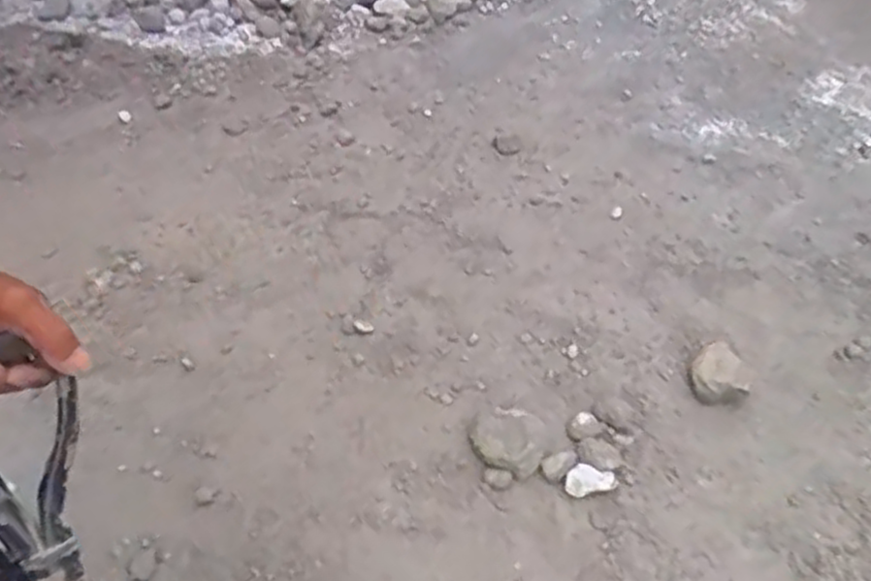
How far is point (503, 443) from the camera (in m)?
1.17
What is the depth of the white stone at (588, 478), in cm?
115.8
